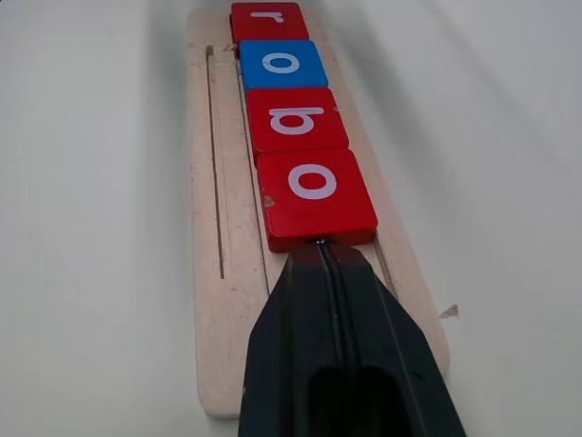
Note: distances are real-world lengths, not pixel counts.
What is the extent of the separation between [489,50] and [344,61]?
0.238 feet

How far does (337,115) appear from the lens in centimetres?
12.1

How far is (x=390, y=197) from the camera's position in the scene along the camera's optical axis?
0.12 meters

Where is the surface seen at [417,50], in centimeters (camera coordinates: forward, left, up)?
(17.6, -5.9, 7.9)

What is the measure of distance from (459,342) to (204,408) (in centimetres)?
6.7

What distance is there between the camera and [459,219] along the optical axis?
124 millimetres

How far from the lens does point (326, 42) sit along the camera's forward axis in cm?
15.5

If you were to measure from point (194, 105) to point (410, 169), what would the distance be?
0.261ft

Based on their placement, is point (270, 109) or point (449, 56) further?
point (449, 56)

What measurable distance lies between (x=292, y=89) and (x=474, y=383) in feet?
0.32

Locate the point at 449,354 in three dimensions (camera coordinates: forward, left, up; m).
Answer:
(0.095, -0.040, -0.034)

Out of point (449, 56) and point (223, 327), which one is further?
point (449, 56)

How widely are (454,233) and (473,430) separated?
0.185ft

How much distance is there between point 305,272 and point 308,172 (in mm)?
43

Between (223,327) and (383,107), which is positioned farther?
(383,107)

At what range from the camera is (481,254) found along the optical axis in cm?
11.7

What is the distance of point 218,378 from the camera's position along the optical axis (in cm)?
7.7

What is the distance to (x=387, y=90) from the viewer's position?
15.9cm

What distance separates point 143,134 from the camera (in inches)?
5.32

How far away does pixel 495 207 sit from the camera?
0.13 meters

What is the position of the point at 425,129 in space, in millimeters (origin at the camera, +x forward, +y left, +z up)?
(148, -53, 35)
